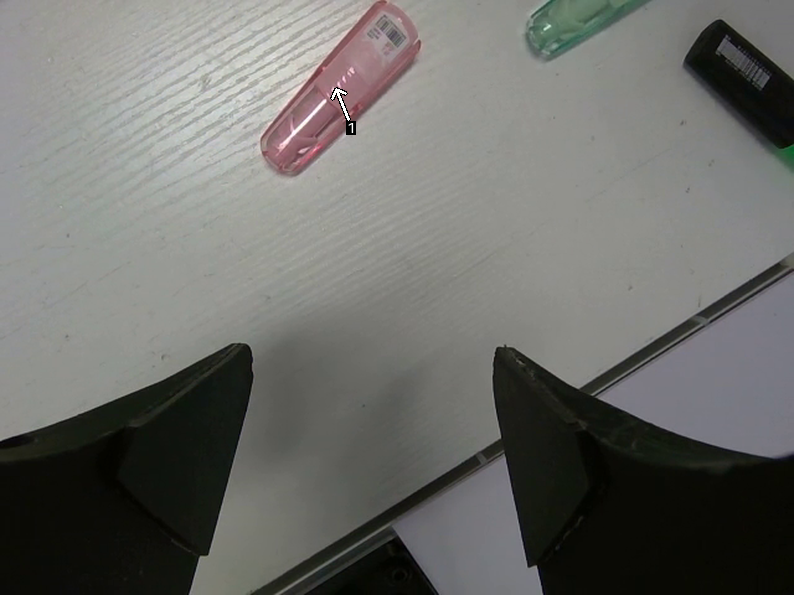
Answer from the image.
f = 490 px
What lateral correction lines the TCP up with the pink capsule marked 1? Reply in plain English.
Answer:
1.7 centimetres to the left or so.
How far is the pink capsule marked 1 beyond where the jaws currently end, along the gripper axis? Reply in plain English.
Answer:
11.9 centimetres from the fingertips.
